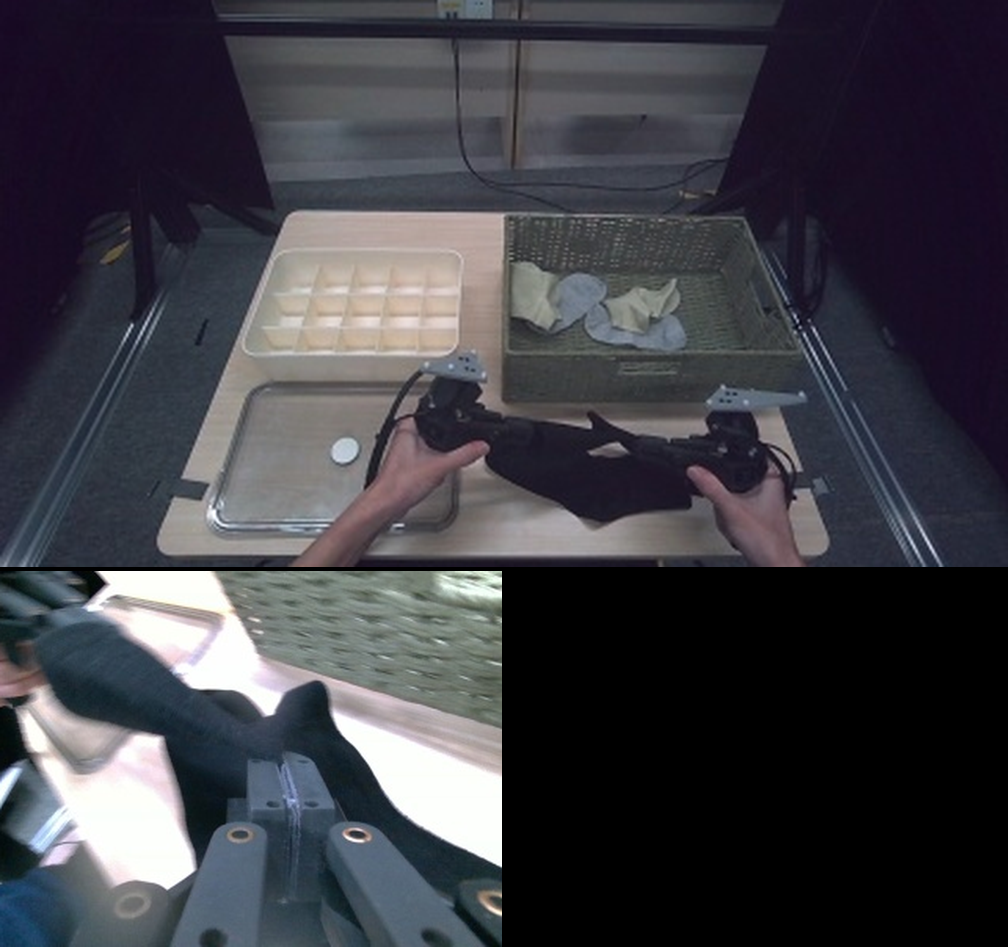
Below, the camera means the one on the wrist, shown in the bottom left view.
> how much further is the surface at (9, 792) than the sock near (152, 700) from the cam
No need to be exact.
Approximately 144cm.
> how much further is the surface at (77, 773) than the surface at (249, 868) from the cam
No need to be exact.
Approximately 24cm.
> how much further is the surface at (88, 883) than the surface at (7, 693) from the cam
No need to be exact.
Approximately 8cm.
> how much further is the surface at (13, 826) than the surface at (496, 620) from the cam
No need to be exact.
Approximately 131cm.
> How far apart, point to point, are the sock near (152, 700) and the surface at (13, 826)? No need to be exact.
I'd say 165cm.
